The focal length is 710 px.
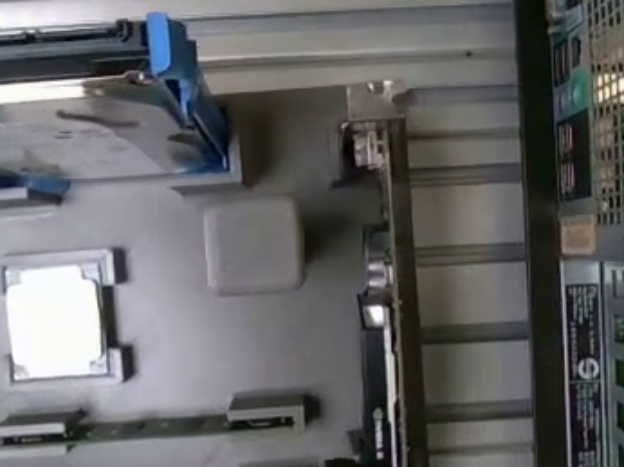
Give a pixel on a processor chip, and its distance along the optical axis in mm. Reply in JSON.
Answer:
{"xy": [56, 325], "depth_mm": 328}

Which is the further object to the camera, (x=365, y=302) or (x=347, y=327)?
(x=347, y=327)

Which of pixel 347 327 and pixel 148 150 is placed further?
pixel 347 327

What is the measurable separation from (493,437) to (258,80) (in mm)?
212

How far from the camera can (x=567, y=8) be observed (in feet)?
1.042

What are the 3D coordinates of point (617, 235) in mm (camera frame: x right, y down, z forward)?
(118, 1, 275)

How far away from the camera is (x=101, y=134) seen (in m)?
0.245

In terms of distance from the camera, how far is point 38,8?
14.04 inches

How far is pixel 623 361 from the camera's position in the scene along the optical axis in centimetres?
31.8

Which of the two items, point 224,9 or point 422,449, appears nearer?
point 422,449

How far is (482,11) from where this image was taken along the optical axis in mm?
356

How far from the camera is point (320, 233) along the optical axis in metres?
0.343

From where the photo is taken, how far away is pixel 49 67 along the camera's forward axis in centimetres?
19.7

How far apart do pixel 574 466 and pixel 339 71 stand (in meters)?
0.222

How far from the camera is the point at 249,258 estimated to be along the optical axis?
206 millimetres

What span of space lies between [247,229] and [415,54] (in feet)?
0.612

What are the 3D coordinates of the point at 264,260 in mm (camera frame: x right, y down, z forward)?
(-14, 8, 206)

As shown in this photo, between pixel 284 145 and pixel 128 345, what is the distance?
12.2 cm
